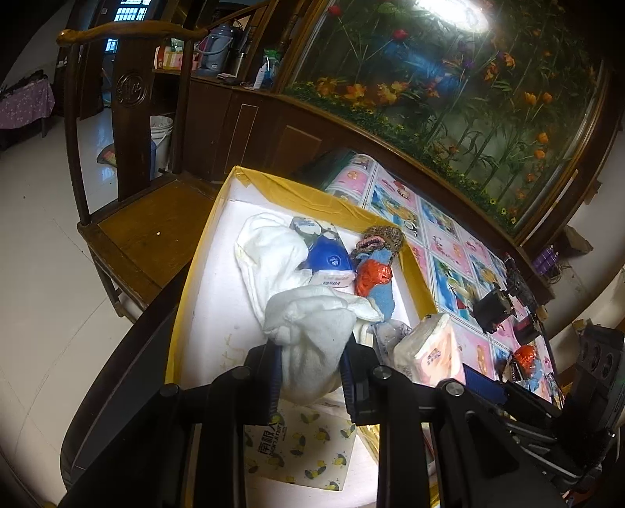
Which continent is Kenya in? Kenya is in Africa.
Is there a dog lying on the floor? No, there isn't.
I need the depth offset of the box near (313,199) relative to the blue tissue packet near (328,258), please. about 48 mm
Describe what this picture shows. A black gripper holds a white cloth over an open box of small items, with a wooden chair and a large decorative panel of flowers in the room behind.
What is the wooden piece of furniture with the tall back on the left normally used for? Sitting on
